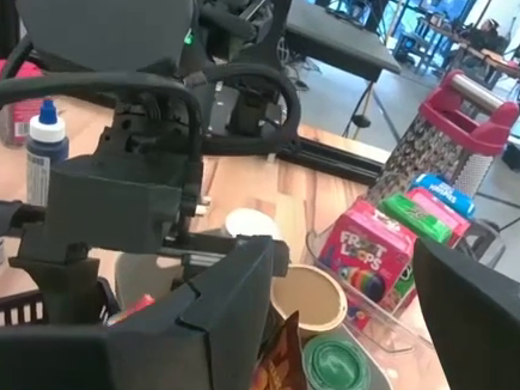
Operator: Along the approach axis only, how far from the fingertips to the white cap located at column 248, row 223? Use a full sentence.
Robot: Measured along the approach axis, the fingertips are short of the white cap located at column 248, row 223 by 18.6 centimeters.
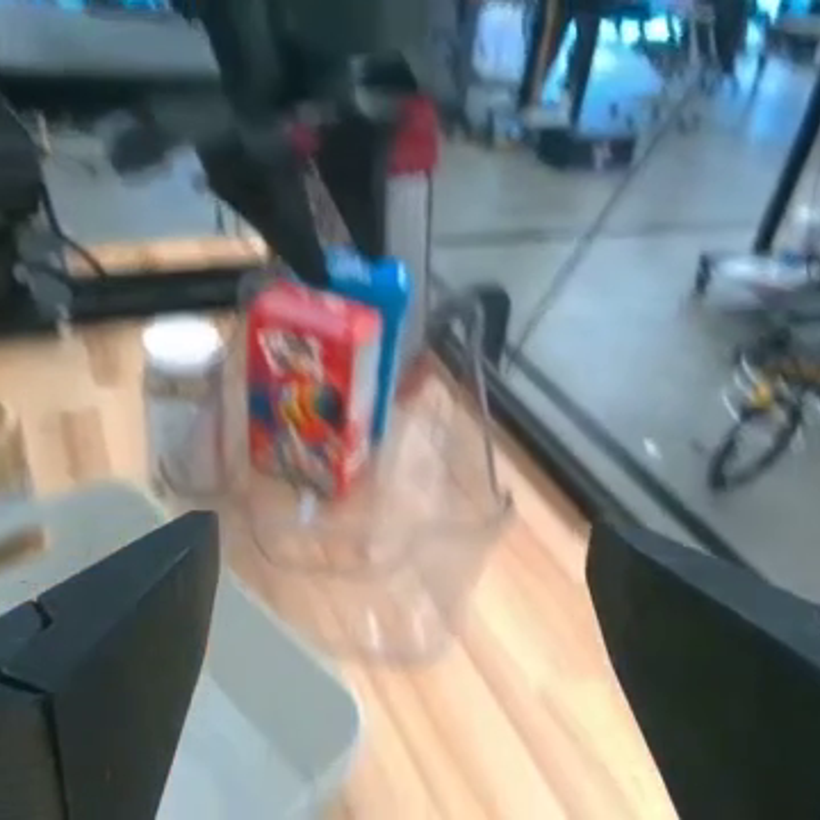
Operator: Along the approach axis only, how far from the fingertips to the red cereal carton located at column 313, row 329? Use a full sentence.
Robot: Measured along the approach axis, the fingertips are short of the red cereal carton located at column 313, row 329 by 33.2 centimeters.
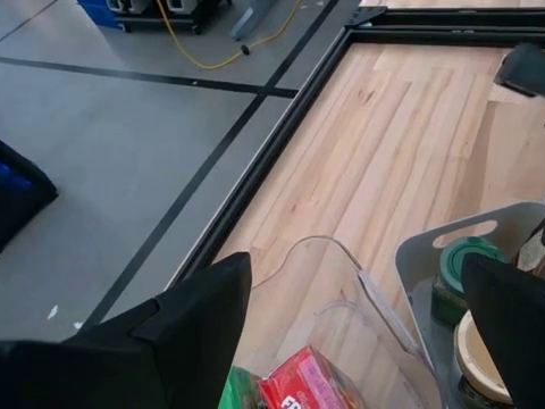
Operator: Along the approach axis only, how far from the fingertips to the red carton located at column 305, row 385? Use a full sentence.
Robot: Measured along the approach axis, the fingertips are short of the red carton located at column 305, row 385 by 7.5 centimeters.
